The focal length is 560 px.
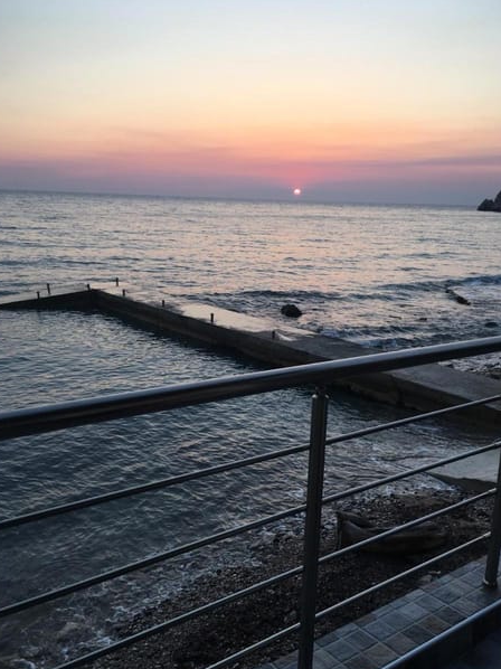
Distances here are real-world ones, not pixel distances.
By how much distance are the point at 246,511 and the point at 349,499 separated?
4.73 feet

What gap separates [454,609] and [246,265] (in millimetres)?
42115

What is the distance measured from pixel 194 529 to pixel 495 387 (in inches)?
314

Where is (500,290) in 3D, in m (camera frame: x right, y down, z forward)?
(14.92, -2.64, 33.58)

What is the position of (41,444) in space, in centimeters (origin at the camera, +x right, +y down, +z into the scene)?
(-353, 186, 953)

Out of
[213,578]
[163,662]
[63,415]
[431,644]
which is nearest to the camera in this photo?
[63,415]

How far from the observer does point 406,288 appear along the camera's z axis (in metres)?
33.9

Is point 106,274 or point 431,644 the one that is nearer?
point 431,644

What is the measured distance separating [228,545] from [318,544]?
514 cm

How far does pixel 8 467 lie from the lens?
8.80 m

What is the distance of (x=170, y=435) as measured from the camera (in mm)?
10034

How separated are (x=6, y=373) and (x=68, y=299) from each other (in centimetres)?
998

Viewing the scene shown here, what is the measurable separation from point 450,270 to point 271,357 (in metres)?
32.1

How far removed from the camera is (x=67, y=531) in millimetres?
7030

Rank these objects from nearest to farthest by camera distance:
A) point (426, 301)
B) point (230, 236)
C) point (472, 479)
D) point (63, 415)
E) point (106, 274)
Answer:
1. point (63, 415)
2. point (472, 479)
3. point (426, 301)
4. point (106, 274)
5. point (230, 236)

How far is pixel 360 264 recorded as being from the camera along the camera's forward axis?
47.0m

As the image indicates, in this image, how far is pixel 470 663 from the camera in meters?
2.23

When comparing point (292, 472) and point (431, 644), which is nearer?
point (431, 644)

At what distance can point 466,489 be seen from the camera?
786 centimetres

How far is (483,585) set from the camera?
2.58 metres

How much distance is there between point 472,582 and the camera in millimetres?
2632

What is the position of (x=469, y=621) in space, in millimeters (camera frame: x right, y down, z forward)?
(897, 1177, 2302)

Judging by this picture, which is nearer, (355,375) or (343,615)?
(355,375)
